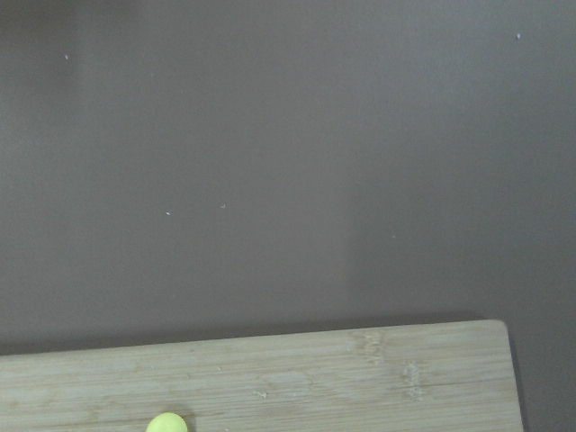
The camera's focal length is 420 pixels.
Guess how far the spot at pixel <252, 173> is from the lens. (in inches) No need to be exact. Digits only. 11
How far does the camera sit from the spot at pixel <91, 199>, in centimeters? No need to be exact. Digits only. 27
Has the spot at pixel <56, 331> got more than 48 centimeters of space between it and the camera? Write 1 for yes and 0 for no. 0
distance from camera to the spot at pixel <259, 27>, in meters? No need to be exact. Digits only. 0.30
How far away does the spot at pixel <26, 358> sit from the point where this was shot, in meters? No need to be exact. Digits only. 0.24
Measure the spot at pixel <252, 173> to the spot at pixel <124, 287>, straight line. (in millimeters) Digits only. 109
